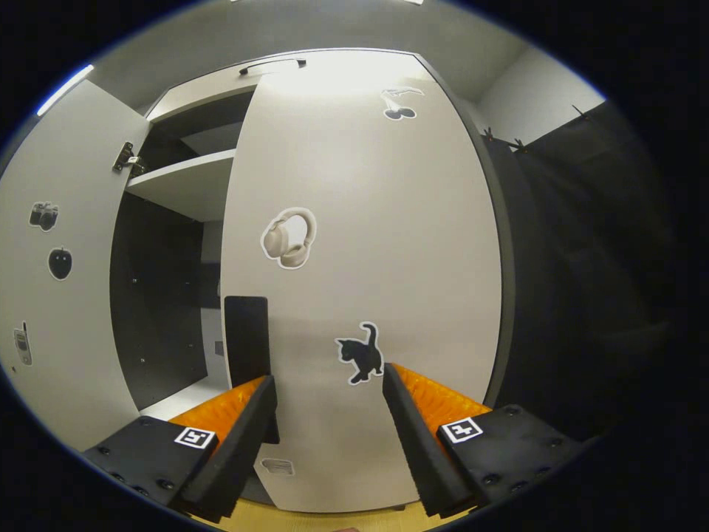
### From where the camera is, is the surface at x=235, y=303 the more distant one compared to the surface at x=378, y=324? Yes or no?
no

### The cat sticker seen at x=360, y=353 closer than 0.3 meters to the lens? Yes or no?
yes

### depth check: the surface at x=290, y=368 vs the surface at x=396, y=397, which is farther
the surface at x=290, y=368

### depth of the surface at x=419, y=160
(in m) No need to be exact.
0.21 meters

